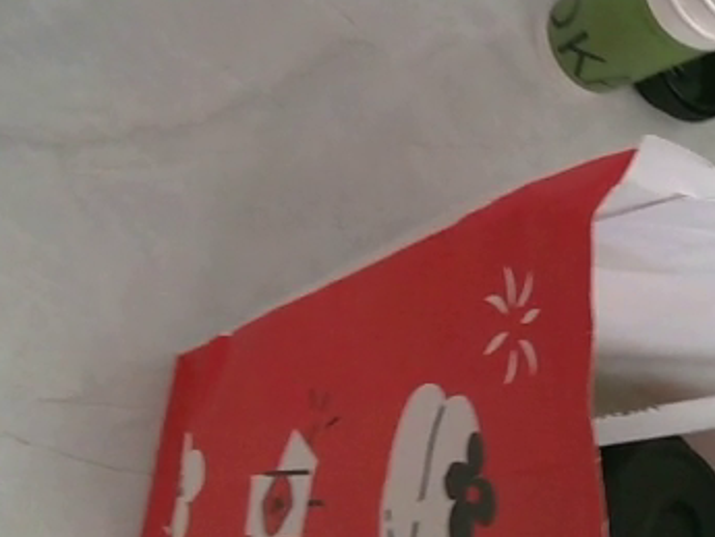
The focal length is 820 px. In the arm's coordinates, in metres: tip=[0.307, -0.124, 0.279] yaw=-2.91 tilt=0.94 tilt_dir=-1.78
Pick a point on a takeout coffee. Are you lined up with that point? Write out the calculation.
Takeout coffee: at (672, 533)
Going straight down, the gripper lands at: (33, 501)
Gap right in the picture: about 0.195 m
Gap up in the picture: about -0.012 m
Picture right, in the arm's axes = (cos(yaw), sin(yaw)) = (cos(-2.91), sin(-2.91)) = (-0.973, -0.230)
Picture up, in the arm's axes = (-sin(yaw), cos(yaw)) = (0.230, -0.973)
Move = gap right * picture right + gap up * picture up = 0.195 * (-0.973, -0.230) + (-0.012) * (0.230, -0.973) = (-0.192, -0.033) m
New position = tip + move = (0.307, -0.124) + (-0.192, -0.033) = (0.115, -0.157) m
Length of the move = sqrt((-0.192)^2 + (-0.033)^2) = 0.195 m
Lined up (within 0.02 m)? 0.195 >= 0.02, so no
